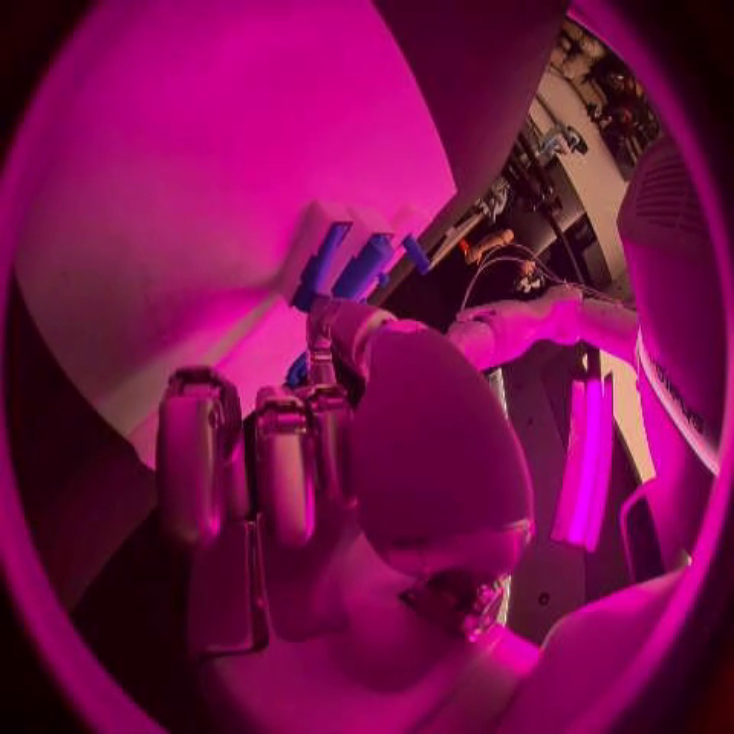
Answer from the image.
Q: Depth to point (369,191), please.
A: 11.1 cm
Q: Tell me if point (277,291) is nearer to the camera than 28 cm.
A: Yes
Q: Depth check: which is nearer the camera, point (503,185) or point (456,176)?
A: Point (456,176)
Q: What distance is point (257,286) from the camera at?
A: 10.3 cm
Q: Find the depth of point (370,202).
A: 12.3 cm
Q: Estimate, in the real 3D scene, the distance from point (503,185) to point (257,286).
A: 147.7 cm
Q: Work out how far point (272,373) is from the camera's viewpoint.
A: 26.7 cm
Q: How far is point (456,176) located from point (277,291)?
A: 24.5 cm
